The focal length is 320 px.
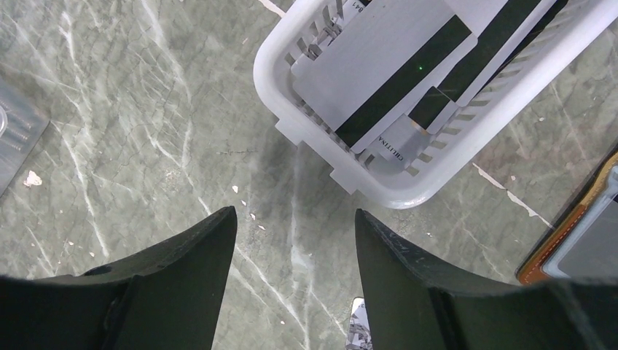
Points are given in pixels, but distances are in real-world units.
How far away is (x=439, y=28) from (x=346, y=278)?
15.4 cm

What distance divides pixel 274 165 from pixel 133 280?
134 mm

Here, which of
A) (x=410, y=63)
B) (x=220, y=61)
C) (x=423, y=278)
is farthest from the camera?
(x=220, y=61)

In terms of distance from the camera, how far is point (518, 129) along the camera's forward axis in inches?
7.13

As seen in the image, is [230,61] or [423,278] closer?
[423,278]

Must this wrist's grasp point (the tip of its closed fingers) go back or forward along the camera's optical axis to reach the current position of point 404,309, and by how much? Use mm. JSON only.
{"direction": "back", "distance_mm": 76}

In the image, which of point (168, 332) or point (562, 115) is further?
point (562, 115)

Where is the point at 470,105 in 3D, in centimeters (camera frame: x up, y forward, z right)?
(3.7, 16.2, 8.4)

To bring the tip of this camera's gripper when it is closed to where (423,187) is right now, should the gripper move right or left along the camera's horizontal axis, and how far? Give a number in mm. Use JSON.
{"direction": "right", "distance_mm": 60}

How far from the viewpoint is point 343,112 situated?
0.564 ft

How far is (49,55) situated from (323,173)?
18.4 cm

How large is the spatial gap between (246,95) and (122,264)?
0.130 m

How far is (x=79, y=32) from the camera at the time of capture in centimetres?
18.9

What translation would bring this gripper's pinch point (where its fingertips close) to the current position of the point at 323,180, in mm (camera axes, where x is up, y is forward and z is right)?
(15, 44, 15)

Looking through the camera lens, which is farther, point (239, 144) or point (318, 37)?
point (239, 144)

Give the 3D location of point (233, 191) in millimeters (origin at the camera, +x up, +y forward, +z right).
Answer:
(-9, 198, -47)

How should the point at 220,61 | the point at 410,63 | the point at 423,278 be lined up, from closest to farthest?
the point at 423,278, the point at 410,63, the point at 220,61

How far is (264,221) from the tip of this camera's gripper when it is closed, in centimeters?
5.6

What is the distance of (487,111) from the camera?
0.143 metres

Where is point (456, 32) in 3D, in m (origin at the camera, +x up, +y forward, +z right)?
(0.075, 0.162, 0.077)

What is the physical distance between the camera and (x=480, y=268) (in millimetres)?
196

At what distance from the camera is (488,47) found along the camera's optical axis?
162 millimetres

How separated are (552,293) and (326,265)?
175 mm

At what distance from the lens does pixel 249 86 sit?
0.187 m

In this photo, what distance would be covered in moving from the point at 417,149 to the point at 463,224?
60mm

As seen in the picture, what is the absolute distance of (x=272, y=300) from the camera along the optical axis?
0.209 m

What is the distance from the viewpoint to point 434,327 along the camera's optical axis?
0.056 m
